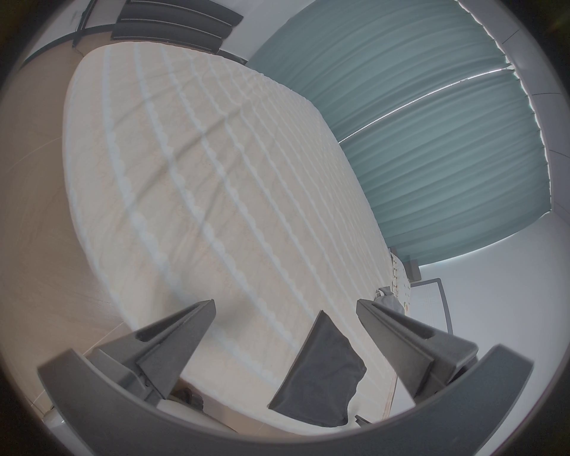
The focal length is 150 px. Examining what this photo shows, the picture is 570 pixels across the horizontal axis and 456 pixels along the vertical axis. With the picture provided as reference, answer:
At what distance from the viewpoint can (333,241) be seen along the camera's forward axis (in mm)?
470

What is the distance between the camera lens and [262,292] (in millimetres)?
238

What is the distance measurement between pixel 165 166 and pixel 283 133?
0.401 metres

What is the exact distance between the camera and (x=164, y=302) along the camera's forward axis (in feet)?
0.456

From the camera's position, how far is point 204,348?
0.488 ft

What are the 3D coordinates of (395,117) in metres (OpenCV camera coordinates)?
(1.043, -1.035, 1.038)

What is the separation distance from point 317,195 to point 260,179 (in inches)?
9.10

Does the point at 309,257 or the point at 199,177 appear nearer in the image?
the point at 199,177

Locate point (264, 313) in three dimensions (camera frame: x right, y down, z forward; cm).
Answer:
(-3.2, 13.6, 22.8)

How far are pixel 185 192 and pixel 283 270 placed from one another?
212 mm

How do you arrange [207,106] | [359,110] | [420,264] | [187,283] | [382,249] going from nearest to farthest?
[187,283] → [207,106] → [382,249] → [359,110] → [420,264]

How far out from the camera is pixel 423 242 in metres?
1.386

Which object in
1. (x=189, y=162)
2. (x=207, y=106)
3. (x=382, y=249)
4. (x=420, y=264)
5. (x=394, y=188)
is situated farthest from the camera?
(x=420, y=264)

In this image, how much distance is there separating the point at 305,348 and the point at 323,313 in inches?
3.73

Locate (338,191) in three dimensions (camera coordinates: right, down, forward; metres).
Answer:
(0.250, -0.169, 0.669)

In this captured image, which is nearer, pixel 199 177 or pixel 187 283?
pixel 187 283

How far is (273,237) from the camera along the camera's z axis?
0.964 feet

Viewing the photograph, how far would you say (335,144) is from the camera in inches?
41.54

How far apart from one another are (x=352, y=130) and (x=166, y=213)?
1.711 metres

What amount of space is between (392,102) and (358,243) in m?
1.437

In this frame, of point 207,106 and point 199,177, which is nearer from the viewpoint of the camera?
point 199,177

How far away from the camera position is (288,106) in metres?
0.610

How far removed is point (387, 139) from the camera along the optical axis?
1.177 metres
